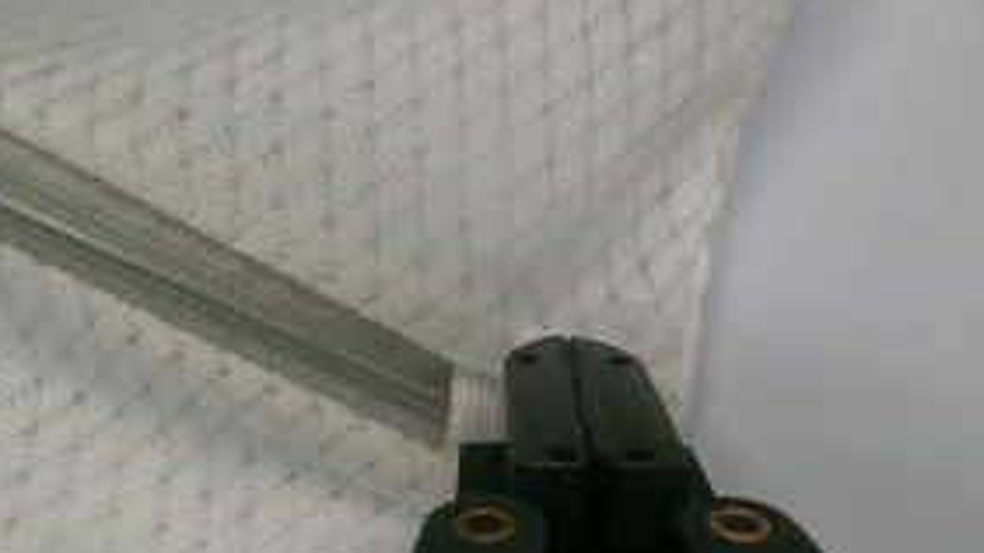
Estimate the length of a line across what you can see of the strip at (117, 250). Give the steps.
Physical size ≈ 1.4 cm
Edges: (98, 289), (142, 202)
Size in the image = √((142 - 98)² + (289 - 202)²) = 97 px
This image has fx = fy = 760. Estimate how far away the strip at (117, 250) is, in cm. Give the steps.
Distance from the camera = focal length × physical size / size in the image = 760 × 1.4 / 97 = 11.0 cm
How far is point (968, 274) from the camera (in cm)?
12.3
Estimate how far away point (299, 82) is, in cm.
11.9
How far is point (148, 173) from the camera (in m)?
0.107
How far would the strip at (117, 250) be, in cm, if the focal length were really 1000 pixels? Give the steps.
Distance from the camera = focal length × physical size / size in the image = 1000 × 1.4 / 97 = 14.4 cm
